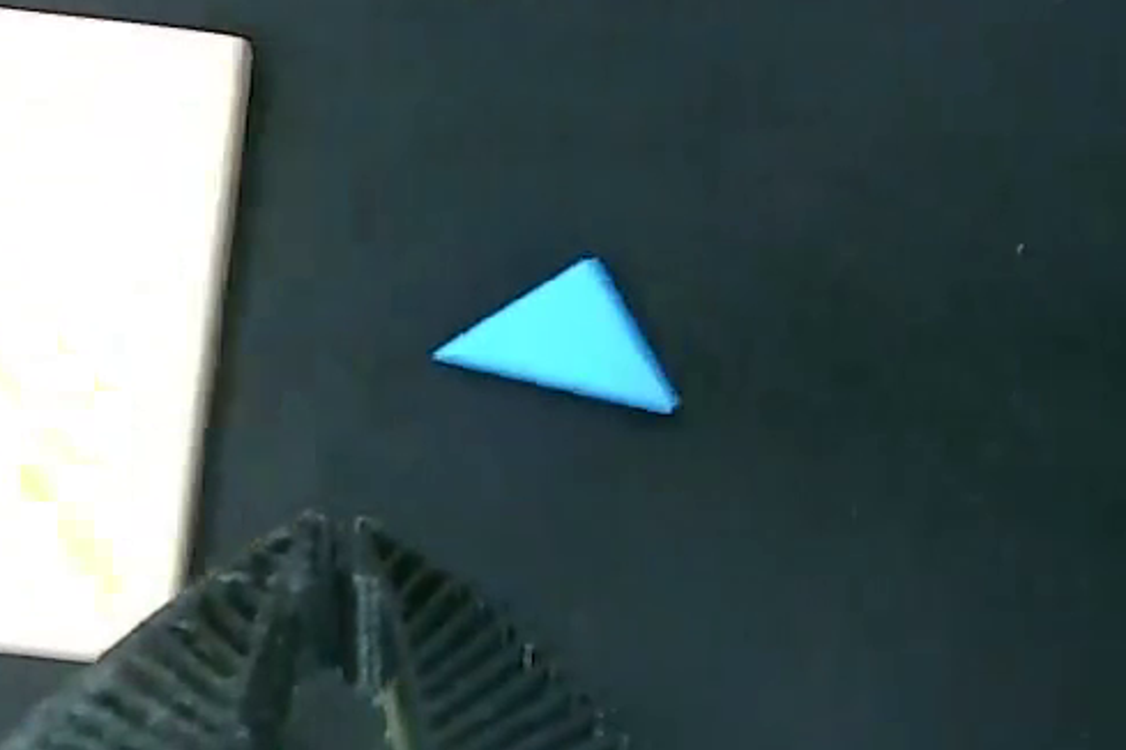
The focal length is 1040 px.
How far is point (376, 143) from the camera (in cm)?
20.8
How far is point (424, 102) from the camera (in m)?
0.207
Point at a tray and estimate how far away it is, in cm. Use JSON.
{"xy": [35, 222], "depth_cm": 20.8}
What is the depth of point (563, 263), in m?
0.210
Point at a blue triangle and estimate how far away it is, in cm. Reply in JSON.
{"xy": [560, 343], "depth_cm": 20.3}
